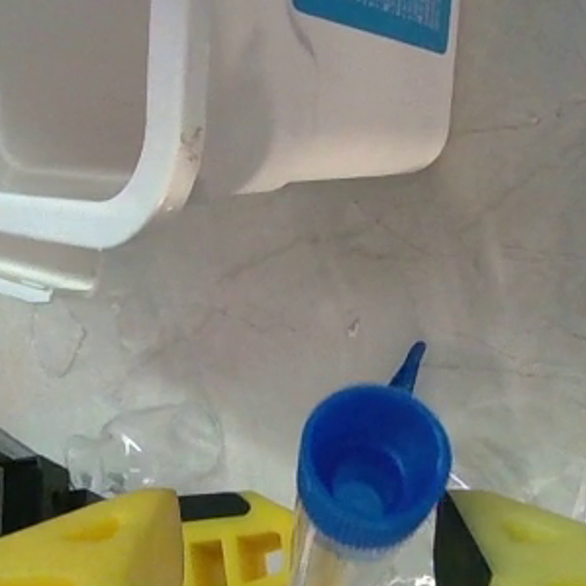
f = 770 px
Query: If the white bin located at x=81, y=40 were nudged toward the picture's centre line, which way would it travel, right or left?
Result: Right
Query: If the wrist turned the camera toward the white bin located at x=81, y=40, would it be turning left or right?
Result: Left
